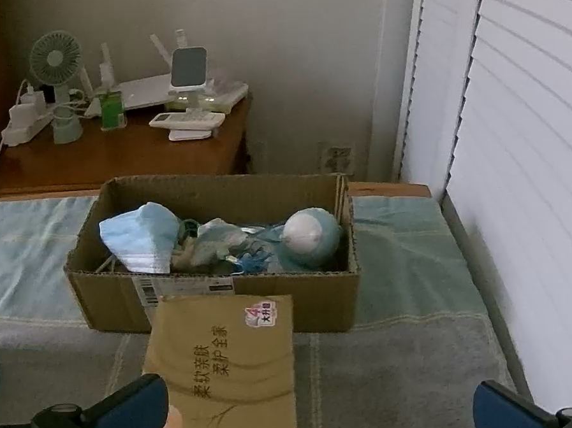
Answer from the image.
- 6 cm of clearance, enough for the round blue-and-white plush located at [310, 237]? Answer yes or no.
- yes
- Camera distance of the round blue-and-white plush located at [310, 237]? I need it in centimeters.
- Roughly 36.7 cm from the viewpoint.
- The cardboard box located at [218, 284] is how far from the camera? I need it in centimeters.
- Maybe 33.2 cm.
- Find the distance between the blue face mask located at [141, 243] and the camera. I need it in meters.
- The camera is 0.320 m from the blue face mask located at [141, 243].
